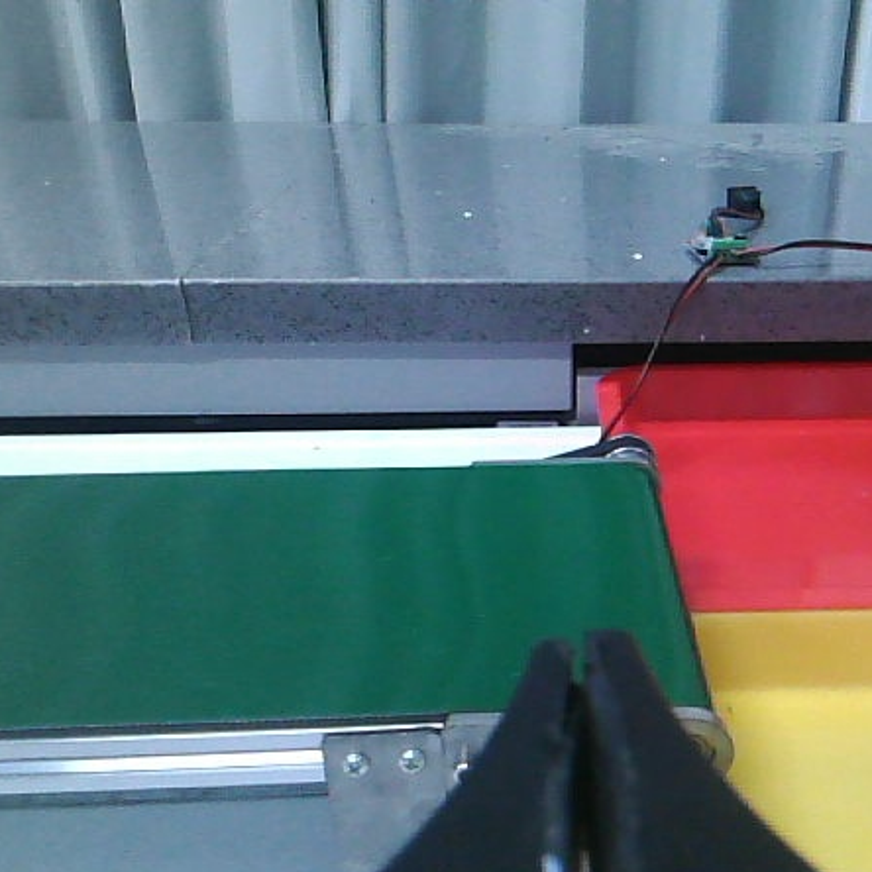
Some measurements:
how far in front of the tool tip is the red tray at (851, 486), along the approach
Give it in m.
approx. 0.396 m

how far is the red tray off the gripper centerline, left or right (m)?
0.147 m to the right

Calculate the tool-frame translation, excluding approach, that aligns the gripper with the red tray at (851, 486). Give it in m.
0.147 m to the right and 0.135 m down

